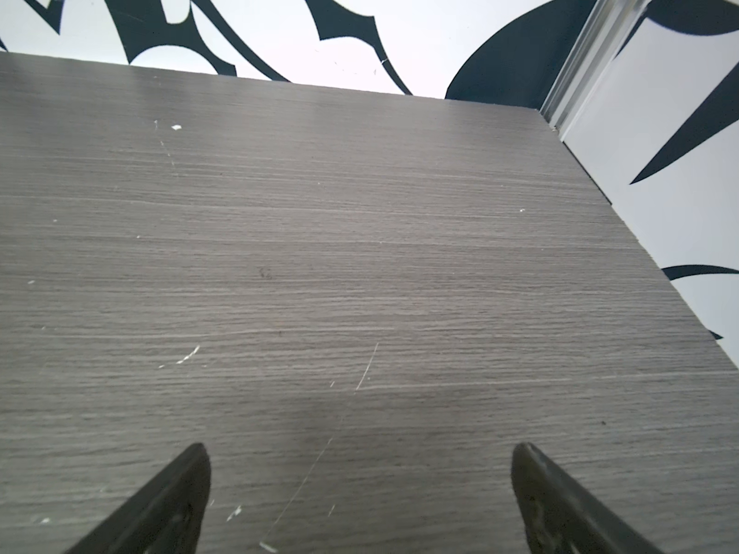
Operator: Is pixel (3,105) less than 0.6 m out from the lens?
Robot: yes
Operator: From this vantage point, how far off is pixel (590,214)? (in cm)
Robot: 28.8 cm
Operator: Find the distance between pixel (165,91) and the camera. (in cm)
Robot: 31.8 cm
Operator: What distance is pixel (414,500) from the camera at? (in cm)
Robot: 13.5 cm
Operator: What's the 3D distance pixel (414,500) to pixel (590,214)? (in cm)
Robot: 28.2 cm
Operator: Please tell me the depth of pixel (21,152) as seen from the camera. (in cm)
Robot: 23.4 cm
